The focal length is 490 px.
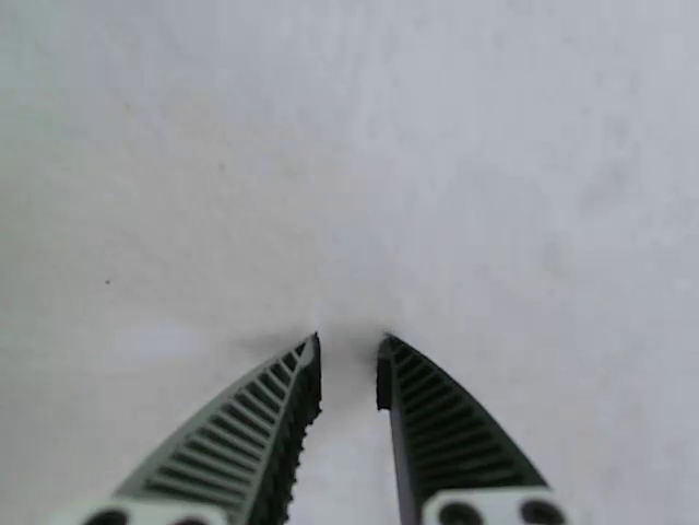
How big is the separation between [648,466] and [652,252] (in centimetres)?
6.2

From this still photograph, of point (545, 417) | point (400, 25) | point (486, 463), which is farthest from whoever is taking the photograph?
point (545, 417)

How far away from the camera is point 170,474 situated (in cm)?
8.4

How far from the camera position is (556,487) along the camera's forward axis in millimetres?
137

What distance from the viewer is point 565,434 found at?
0.133 meters

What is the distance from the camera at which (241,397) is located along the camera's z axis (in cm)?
10.1

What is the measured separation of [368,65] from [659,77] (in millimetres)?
64

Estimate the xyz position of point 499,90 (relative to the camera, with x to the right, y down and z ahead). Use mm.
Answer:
(33, -38, 109)

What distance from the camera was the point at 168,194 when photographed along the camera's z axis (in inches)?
4.50

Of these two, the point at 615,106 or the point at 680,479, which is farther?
the point at 680,479

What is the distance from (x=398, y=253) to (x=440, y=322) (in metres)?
0.021

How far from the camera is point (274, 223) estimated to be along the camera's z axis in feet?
0.382

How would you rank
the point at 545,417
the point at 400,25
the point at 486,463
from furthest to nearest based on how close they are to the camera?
1. the point at 545,417
2. the point at 400,25
3. the point at 486,463

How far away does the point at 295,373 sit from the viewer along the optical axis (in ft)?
0.350

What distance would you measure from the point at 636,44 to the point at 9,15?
134 mm

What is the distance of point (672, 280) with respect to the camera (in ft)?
0.398

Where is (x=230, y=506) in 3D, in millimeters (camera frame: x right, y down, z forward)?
(-19, 38, 78)

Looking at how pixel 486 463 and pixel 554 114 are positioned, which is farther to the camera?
pixel 554 114

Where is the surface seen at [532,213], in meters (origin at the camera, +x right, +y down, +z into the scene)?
(0.043, -0.012, 0.116)

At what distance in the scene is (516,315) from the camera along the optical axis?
4.86 inches

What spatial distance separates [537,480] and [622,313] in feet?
0.201

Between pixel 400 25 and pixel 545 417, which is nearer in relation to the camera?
pixel 400 25
